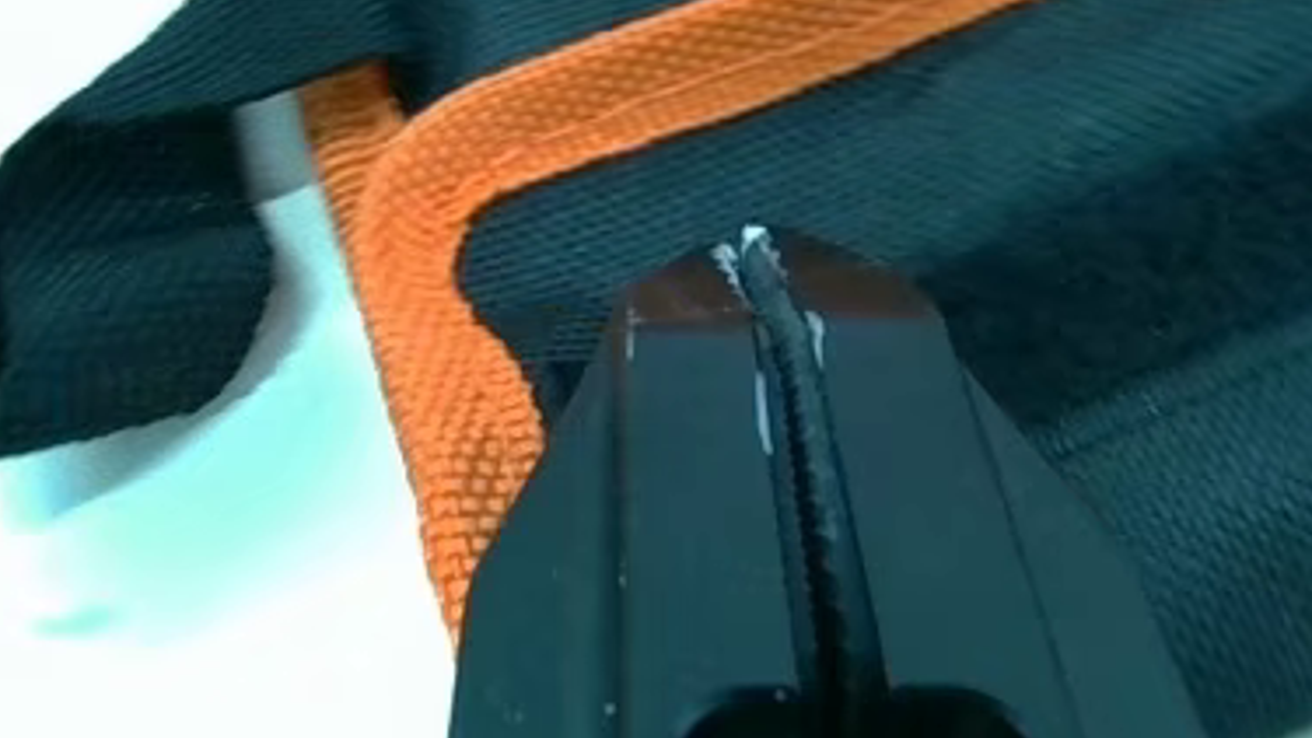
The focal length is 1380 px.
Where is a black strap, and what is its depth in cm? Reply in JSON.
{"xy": [110, 278], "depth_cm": 11.1}
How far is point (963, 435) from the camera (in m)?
0.072
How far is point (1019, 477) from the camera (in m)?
0.070
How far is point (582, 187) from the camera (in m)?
0.113
